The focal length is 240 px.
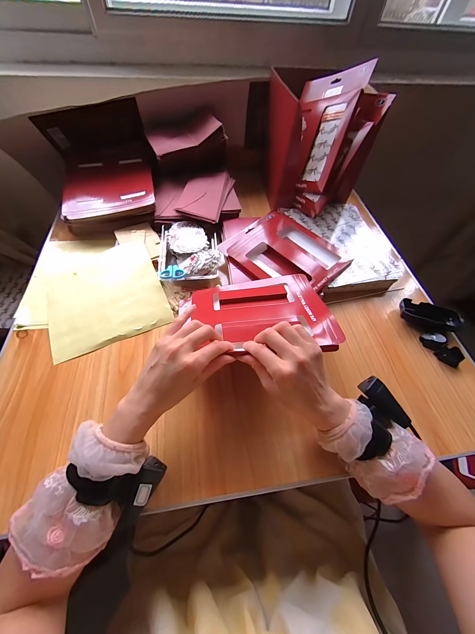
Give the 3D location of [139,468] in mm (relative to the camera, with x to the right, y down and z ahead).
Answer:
(-115, 178, 285)

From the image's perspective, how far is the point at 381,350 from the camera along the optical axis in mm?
457

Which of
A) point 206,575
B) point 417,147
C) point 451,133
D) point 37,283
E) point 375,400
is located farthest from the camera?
point 417,147

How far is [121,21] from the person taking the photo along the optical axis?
0.55 metres

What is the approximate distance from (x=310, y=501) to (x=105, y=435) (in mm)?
436

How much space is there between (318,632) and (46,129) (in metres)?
1.00

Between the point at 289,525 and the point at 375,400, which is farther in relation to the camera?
the point at 289,525

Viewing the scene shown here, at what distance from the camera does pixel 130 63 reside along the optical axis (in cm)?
59.0

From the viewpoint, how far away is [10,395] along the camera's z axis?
1.261 feet

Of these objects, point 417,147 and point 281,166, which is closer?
point 281,166

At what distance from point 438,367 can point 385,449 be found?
0.24m

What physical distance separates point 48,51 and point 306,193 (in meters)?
0.70

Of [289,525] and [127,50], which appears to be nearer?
[289,525]

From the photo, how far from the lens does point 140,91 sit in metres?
0.57

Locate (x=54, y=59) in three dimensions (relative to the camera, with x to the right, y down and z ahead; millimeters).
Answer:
(-442, -622, 590)

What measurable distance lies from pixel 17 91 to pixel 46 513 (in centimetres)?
90.8

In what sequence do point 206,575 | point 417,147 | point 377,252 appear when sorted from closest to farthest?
point 206,575 → point 377,252 → point 417,147

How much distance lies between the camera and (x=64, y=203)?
21.80 inches

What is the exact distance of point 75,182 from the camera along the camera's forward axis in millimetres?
592

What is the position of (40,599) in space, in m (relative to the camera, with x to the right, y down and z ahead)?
(-0.197, 0.282, 0.241)

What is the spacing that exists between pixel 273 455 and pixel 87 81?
92.1cm

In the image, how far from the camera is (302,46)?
63.1cm

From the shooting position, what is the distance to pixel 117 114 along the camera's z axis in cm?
60.3
